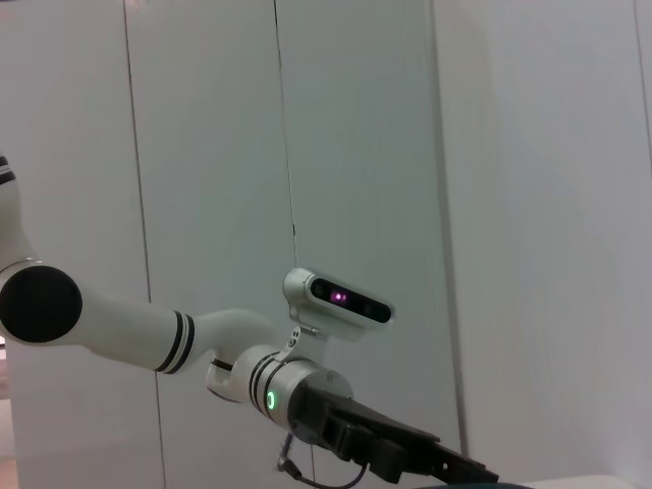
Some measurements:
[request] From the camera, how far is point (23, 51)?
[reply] Point (23, 51) lies at roughly 1.56 metres from the camera.
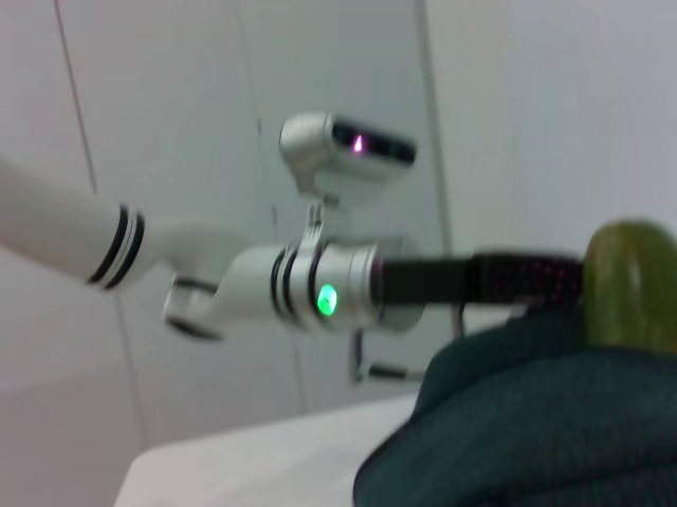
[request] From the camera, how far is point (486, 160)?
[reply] Point (486, 160) lies at roughly 1.17 metres from the camera.
